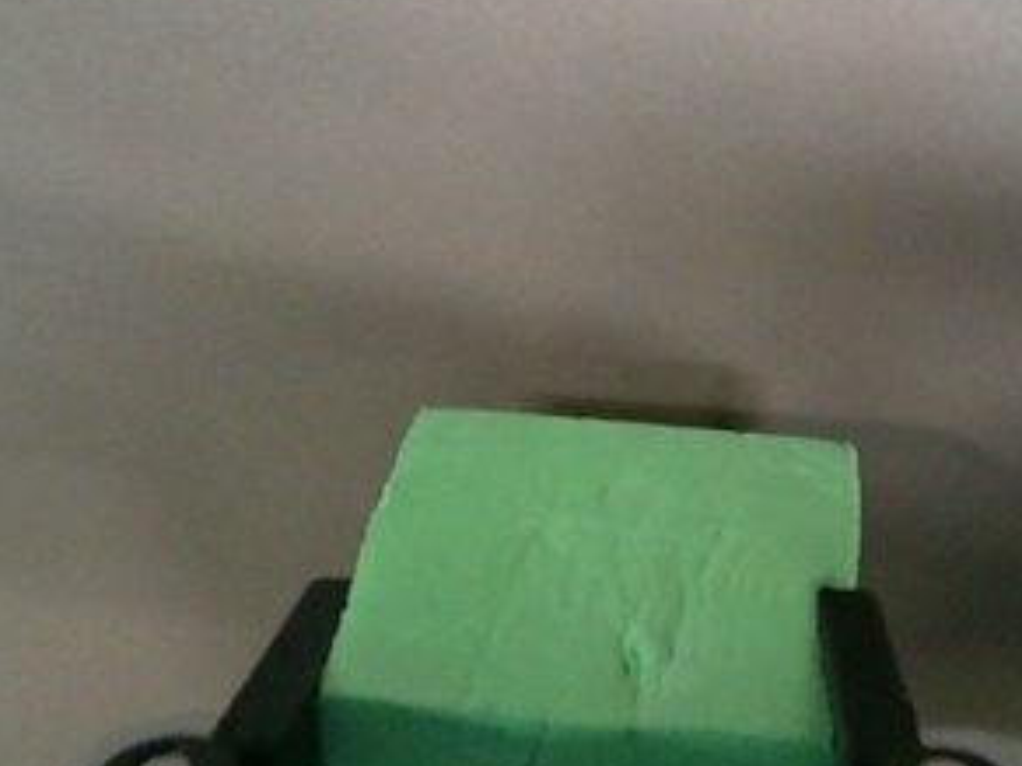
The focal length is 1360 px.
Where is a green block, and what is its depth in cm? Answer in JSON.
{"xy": [575, 704], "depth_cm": 13.1}
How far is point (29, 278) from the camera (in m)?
0.204
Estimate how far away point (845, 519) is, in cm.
16.6
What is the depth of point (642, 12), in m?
0.191
